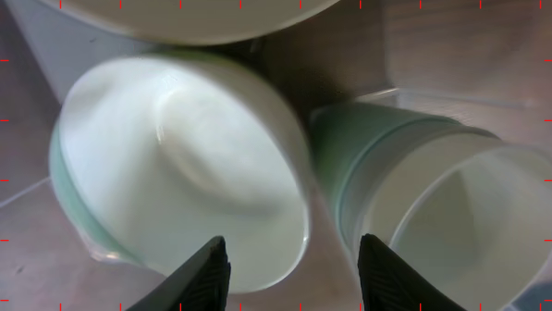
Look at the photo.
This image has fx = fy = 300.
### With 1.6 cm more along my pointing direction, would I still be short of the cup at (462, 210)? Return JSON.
{"estimate": true}

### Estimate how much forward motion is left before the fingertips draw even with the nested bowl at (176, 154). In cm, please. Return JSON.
{"estimate_cm": 8.8}

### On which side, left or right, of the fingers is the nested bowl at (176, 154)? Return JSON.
{"estimate": "left"}

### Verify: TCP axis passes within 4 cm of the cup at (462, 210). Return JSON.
{"estimate": false}

